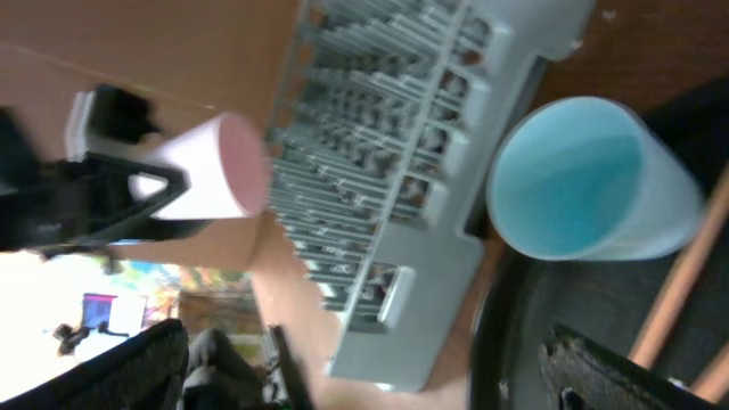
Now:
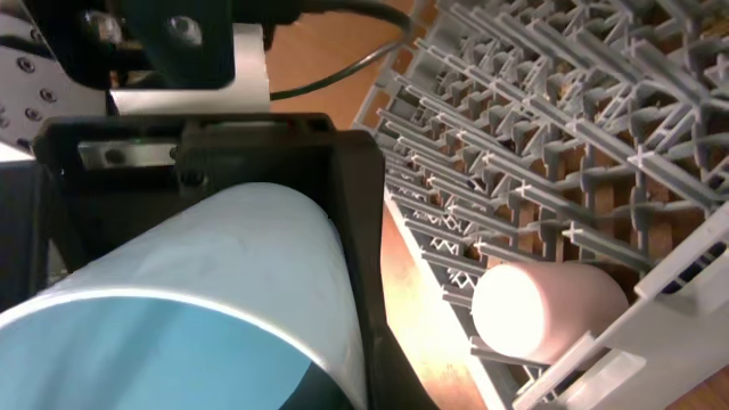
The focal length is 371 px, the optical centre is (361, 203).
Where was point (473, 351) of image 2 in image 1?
[326, 307]
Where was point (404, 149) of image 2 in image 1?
[299, 187]
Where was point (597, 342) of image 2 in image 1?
[369, 258]
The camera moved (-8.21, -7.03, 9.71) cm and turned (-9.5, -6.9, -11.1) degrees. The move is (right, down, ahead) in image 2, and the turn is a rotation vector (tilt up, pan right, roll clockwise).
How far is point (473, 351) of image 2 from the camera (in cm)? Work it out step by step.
Match in image 1: (326, 307)
Lens distortion: small
Without the rotation = (326, 307) rotated by (9.5, 6.9, 11.1) degrees = (358, 239)
Disparity in x = 358 - 473 = -115 px
Pixels from centre = 358 - 361 = -3 px
Depth = (focal length · move right - pixels from centre · move ahead) / disparity = (371 · (-8.21) - (-3) · 9.71) / (-115) = (-3045.91 - (-29.13)) / (-115) = -3016.78 / (-115) = 26.2 cm
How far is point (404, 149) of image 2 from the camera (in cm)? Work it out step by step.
Match in image 1: (299, 187)
Lens distortion: small
Without the rotation = (299, 187) rotated by (9.5, 6.9, 11.1) degrees = (353, 118)
Disparity in x = 353 - 404 = -51 px
Pixels from centre = 353 - 361 = -8 px
Depth = (focal length · move right - pixels from centre · move ahead) / disparity = (371 · (-8.21) - (-8) · 9.71) / (-51) = (-3045.91 - (-77.68)) / (-51) = -2968.23 / (-51) = 58.2 cm
